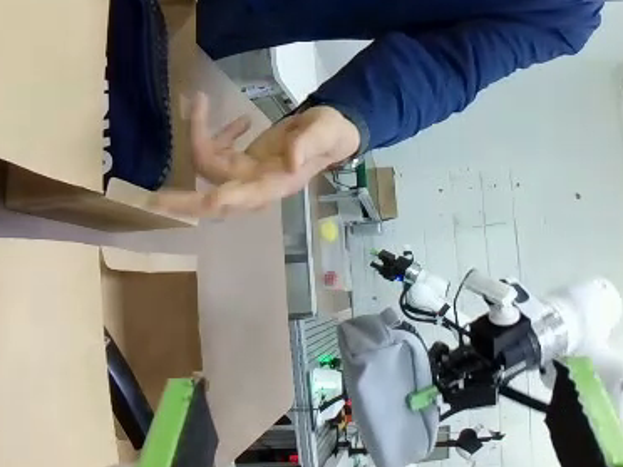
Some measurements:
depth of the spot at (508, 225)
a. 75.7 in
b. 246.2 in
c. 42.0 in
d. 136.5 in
d
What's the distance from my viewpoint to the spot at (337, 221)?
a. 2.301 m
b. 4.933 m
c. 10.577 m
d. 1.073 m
a
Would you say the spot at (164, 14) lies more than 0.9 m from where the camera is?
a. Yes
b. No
b
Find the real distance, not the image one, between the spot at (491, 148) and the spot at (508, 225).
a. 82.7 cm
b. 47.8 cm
b
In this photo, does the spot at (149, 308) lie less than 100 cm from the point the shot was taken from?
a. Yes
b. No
a
